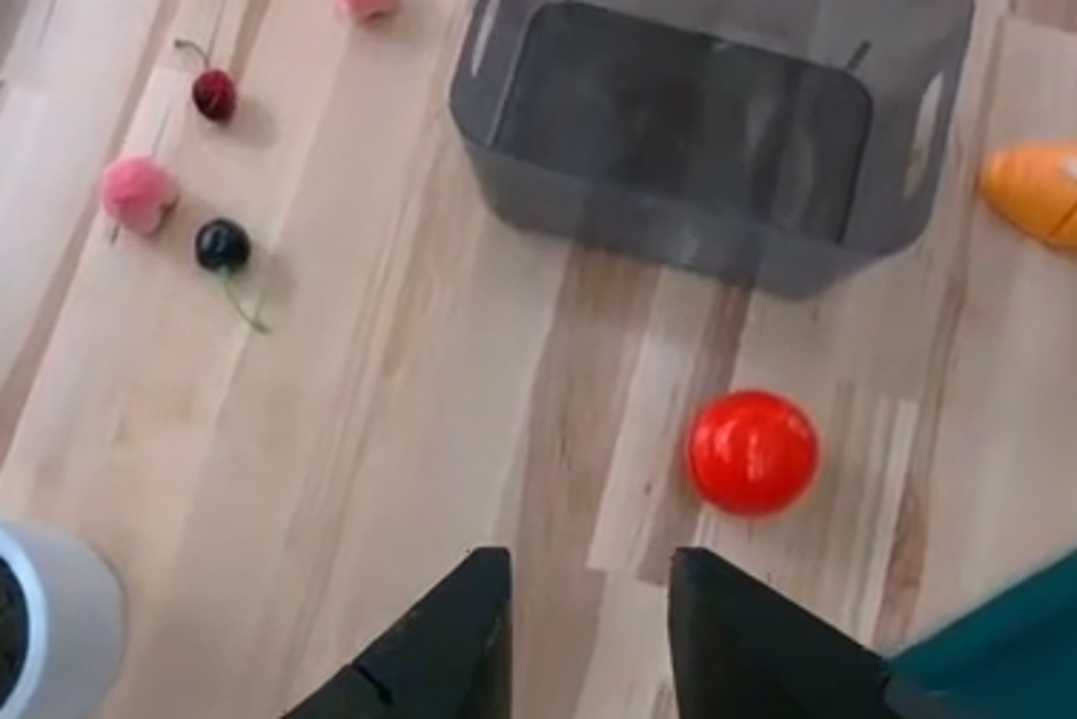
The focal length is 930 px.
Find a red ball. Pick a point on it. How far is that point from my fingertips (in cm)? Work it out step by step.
Where the fingertips would meet: at (608, 598), depth ≈ 11.0 cm
Red ball: at (754, 445), depth ≈ 38.9 cm
Forward = object depth - fingertip depth = 38.9 - 11.0 = 27.9 cm
Right of the fingertips ≈ 8.7 cm
Down from the fingertips ≈ -1.5 cm
Straight-line distance = sqrt(forward^2 + right^2 + down^2) = sqrt(27.9^2 + 8.7^2 + (-1.5)^2) = 29.3 cm
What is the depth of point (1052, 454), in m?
0.430
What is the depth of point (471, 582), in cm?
9.4
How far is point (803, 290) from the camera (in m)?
0.426
